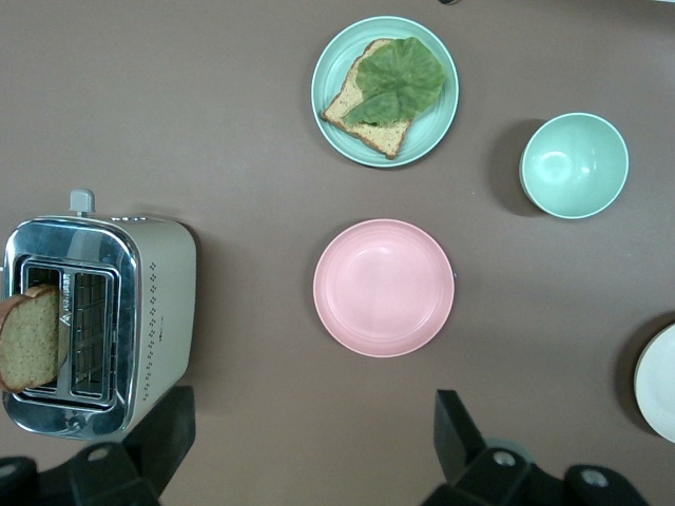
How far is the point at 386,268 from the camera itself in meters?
0.60

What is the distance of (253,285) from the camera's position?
61.2 centimetres

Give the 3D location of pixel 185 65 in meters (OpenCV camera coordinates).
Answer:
(-0.224, -0.276, 0.583)

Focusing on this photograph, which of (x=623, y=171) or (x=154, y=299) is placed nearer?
(x=154, y=299)

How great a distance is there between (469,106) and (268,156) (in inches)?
11.60

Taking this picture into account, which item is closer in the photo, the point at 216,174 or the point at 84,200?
the point at 84,200

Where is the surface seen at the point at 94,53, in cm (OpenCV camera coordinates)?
(-35.7, -29.6, 58.6)

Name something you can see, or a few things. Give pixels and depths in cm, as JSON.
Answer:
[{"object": "toaster", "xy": [97, 328], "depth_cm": 45.9}, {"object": "pink plate", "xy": [384, 287], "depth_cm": 60.3}]

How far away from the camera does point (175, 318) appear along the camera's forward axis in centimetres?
53.8

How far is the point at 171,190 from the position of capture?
0.60 metres

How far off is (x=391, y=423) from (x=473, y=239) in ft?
0.99

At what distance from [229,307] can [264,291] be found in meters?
0.06

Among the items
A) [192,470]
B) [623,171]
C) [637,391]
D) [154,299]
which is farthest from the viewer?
[192,470]

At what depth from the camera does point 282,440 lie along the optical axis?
63.3 centimetres

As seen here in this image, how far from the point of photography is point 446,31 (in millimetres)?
564

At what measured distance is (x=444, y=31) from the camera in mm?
565

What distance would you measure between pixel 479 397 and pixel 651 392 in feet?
0.77

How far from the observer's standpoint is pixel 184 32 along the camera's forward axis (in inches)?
22.78
